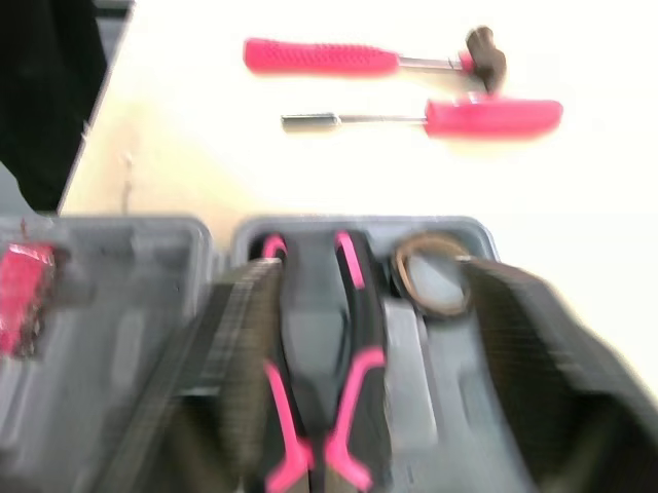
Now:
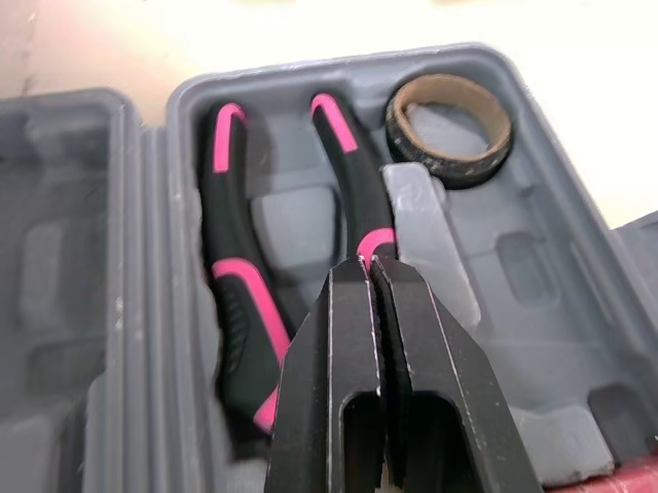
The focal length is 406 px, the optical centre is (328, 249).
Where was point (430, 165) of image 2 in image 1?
[417, 307]
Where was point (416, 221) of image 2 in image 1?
[401, 352]
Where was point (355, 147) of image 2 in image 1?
[364, 287]
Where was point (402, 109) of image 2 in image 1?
[403, 260]
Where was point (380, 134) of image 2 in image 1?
[386, 273]
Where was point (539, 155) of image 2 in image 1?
hidden
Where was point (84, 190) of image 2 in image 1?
[164, 290]
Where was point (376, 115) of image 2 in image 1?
[385, 259]
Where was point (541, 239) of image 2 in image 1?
[492, 380]
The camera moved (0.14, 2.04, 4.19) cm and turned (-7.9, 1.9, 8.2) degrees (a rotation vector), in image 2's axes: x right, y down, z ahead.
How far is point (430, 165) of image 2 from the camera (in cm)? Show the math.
Same point in image 1: (417, 307)
Lens distortion: small
Corrected for the turn = (417, 307) rotated by (7.9, -1.9, -8.2) degrees = (406, 239)
Parallax in y = 239 - 165 = 74 px
Pixels from centre = 239 - 249 = -10 px
Depth = (focal length · move down - pixels from centre · move ahead) / parallax = (406 · 2.04 - (-10) · 4.19) / 74 = (828.24 - (-41.9)) / 74 = 870.14 / 74 = 11.8 cm
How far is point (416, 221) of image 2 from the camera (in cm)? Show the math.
Same point in image 1: (401, 352)
Lens distortion: small
Corrected for the turn = (401, 352) rotated by (7.9, -1.9, -8.2) degrees = (395, 284)
Parallax in y = 284 - 221 = 63 px
Pixels from centre = 284 - 249 = 35 px
Depth = (focal length · move down - pixels from centre · move ahead) / parallax = (406 · 2.04 - 35 · 4.19) / 63 = (828.24 - 146.65) / 63 = 681.59 / 63 = 10.8 cm
